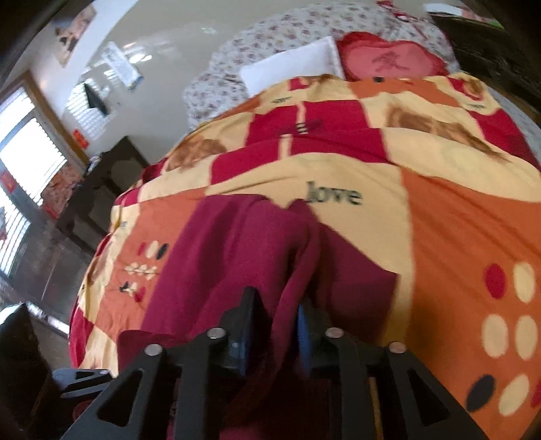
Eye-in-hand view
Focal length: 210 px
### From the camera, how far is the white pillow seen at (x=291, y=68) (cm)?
Roughly 57.5 centimetres

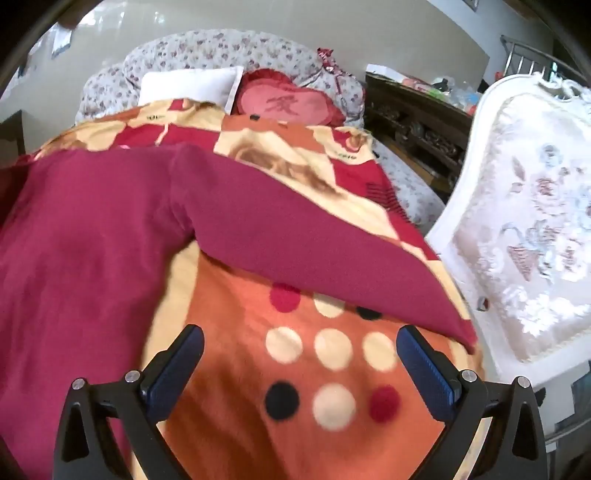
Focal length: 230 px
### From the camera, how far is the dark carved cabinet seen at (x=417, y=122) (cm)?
Roughly 74.5 centimetres

